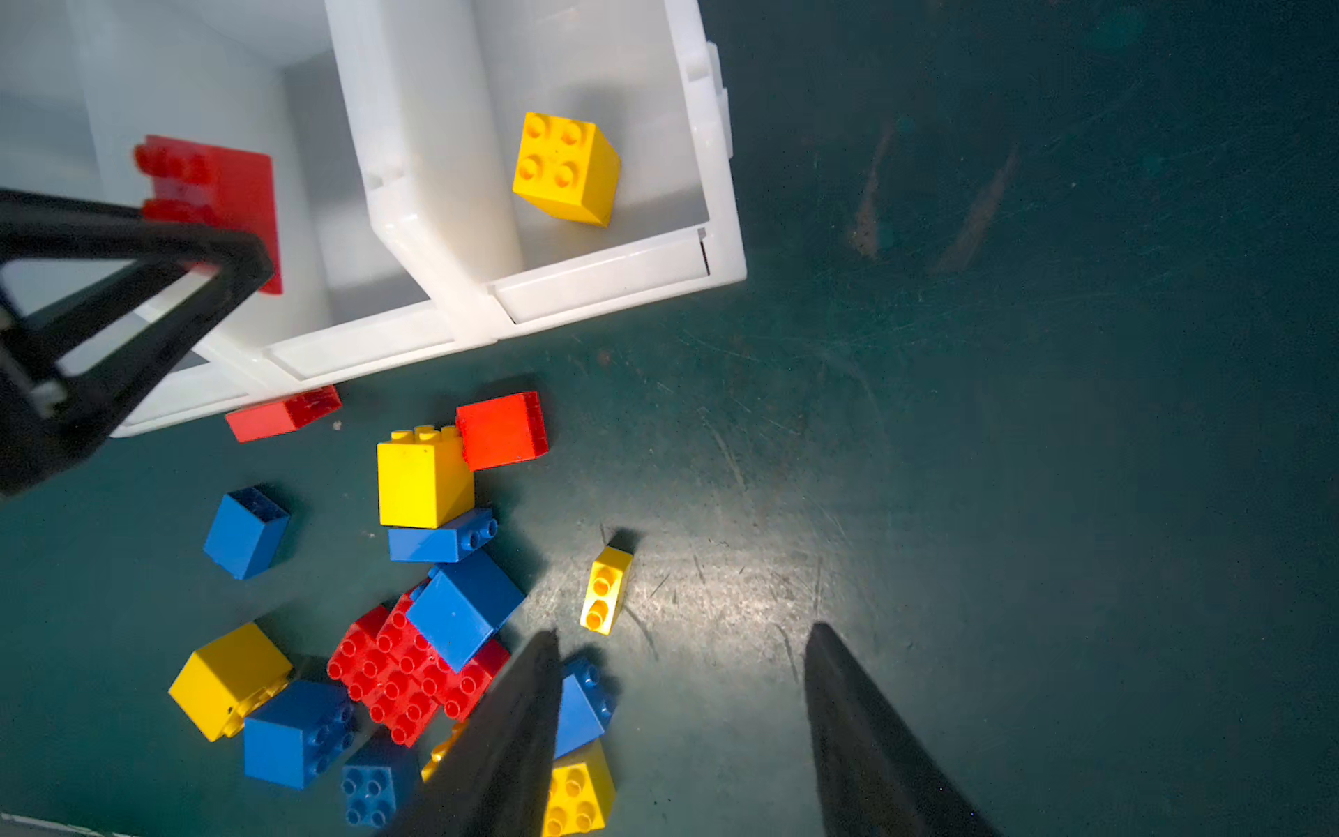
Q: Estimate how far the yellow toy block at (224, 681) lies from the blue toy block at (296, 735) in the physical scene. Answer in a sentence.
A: The 3D distance between the blue toy block at (296, 735) and the yellow toy block at (224, 681) comes to 5.4 centimeters.
